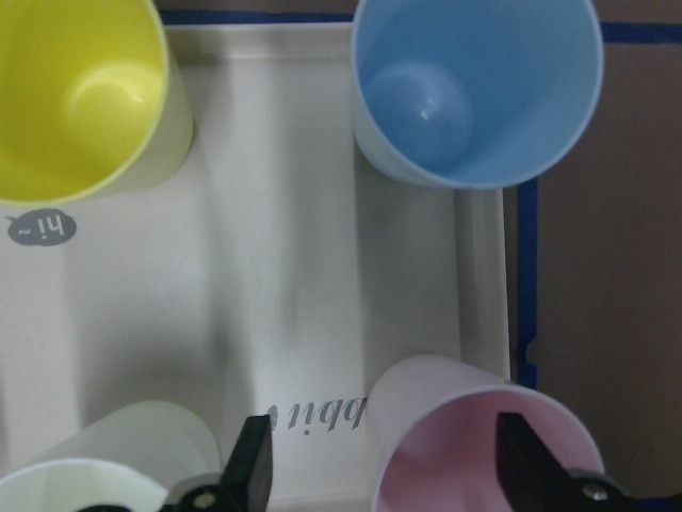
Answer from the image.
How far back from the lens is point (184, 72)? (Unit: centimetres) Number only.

21.8

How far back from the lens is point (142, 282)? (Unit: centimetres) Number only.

22.3

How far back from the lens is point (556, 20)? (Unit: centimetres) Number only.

15.9

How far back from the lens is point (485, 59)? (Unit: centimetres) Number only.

19.8

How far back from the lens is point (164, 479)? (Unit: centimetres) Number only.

15.5

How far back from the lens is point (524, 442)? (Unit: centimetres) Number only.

13.1

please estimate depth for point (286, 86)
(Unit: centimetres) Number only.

22.3

